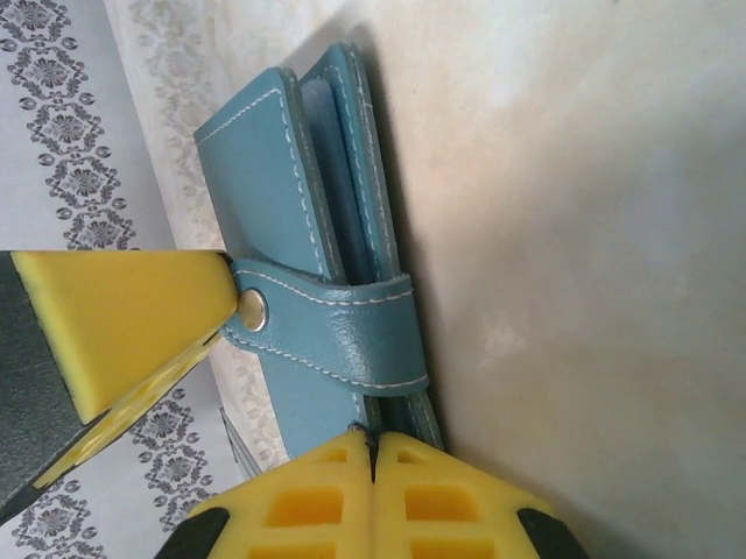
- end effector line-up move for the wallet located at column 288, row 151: left: 1.5 centimetres, up: 5.9 centimetres
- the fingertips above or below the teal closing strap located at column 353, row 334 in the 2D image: below
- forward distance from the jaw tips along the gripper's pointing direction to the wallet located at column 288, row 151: 1.2 centimetres
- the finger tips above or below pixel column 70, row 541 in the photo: above
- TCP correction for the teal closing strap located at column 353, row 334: left: 0.4 centimetres, up: 3.1 centimetres
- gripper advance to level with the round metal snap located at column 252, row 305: 2.2 centimetres
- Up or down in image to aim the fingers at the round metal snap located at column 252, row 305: up
